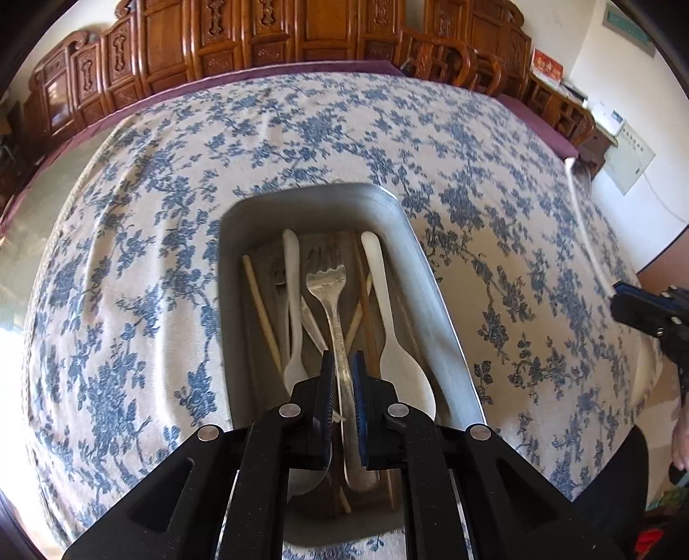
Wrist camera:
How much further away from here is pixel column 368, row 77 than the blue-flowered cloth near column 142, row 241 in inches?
9.3 in
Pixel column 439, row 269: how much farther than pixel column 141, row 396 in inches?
2.9 in
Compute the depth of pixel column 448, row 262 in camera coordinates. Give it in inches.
8.7 in
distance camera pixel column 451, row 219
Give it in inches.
9.6 in
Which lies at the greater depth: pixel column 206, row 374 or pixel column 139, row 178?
Pixel column 139, row 178
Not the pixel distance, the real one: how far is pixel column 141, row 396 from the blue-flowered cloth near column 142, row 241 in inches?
5.9 in
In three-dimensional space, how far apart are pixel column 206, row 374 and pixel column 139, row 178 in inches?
11.2 in
